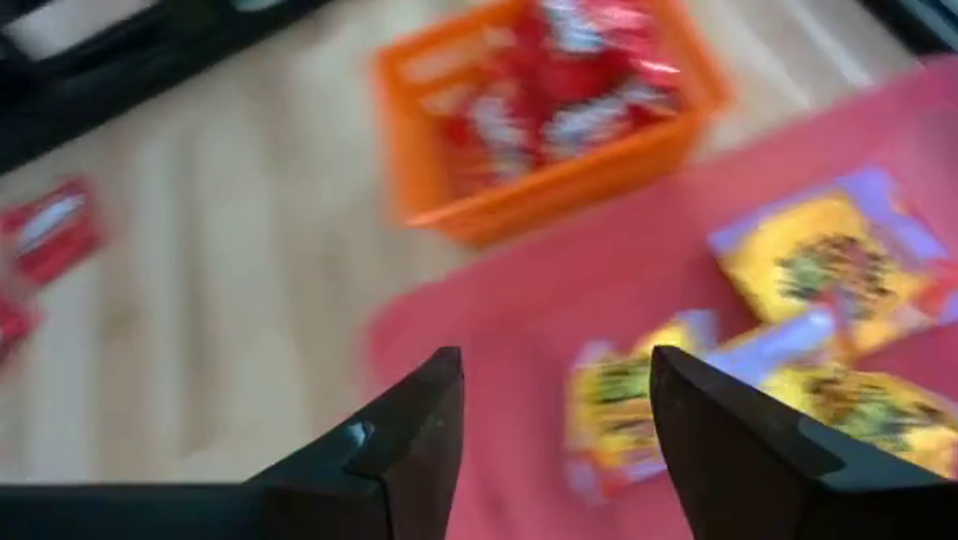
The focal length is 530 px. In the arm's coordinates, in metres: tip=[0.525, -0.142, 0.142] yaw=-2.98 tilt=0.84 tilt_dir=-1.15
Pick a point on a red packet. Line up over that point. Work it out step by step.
Red packet: at (49, 228)
Spot straight below the gripper: (625, 450)
Gap right in the picture: about -0.384 m
Gap up in the picture: about 0.160 m
Picture right, in the arm's axes = (cos(yaw), sin(yaw)) = (cos(-2.98), sin(-2.98)) = (-0.987, -0.161)
Picture up, in the arm's axes = (-sin(yaw), cos(yaw)) = (0.161, -0.987)
Move = gap right * picture right + gap up * picture up = -0.384 * (-0.987, -0.161) + 0.160 * (0.161, -0.987) = (0.405, -0.096) m
Target = tip + move = (0.525, -0.142) + (0.405, -0.096) = (0.930, -0.238) m
Distance to move = sqrt(0.405^2 + (-0.096)^2) = 0.416 m
Already lined up (within 0.02 m)? 0.416 >= 0.02, so no
